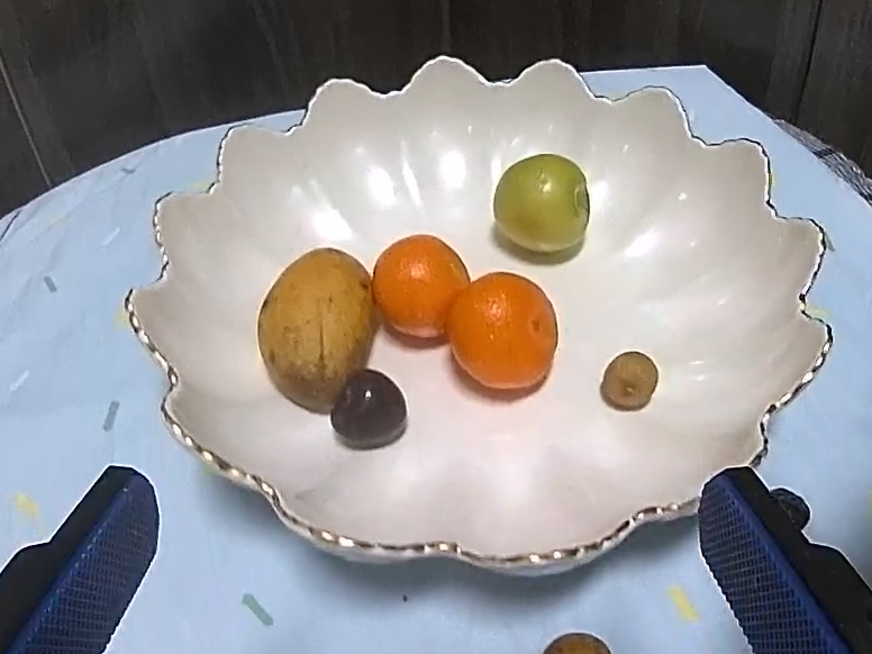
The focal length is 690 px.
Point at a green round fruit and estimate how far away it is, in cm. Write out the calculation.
Position in the image: (541, 202)
Endpoints: (541, 154), (541, 257)
Size in the image = 257 - 154 = 103 px
Real size: about 5.0 cm
Depth = focal length * real size / size in the image = 690 * 5.0 / 103 = 33.5 cm
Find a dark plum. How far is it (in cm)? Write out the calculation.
Position in the image: (370, 407)
Endpoints: (351, 448), (391, 381)
Size in the image = sqrt((391 - 351)^2 + (448 - 381)^2) = 78 px
Real size: about 3.1 cm
Depth = focal length * real size / size in the image = 690 * 3.1 / 78 = 27.4 cm
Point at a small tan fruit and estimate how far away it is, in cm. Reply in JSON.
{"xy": [630, 379], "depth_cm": 26.4}
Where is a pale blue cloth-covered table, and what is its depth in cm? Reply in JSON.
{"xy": [78, 303], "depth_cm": 34.5}
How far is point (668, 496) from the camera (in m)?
0.217
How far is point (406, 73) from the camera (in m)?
0.711
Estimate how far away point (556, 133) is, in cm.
36.7
